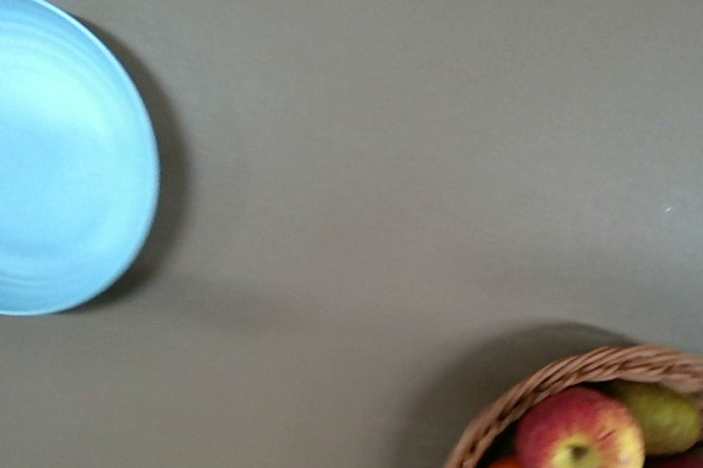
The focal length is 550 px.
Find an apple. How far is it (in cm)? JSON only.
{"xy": [580, 437], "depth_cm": 30.8}
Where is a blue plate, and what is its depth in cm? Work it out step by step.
Position in the image: (52, 143)
Endpoints: (53, 6), (53, 311)
Apparent span = 311 - 6 = 305 px
True span ≈ 18.5 cm
Depth = focal length · true span / apparent span = 550 · 18.5 / 305 = 33.4 cm
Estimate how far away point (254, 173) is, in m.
0.361
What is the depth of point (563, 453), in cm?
31.1
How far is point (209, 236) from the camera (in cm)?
37.1
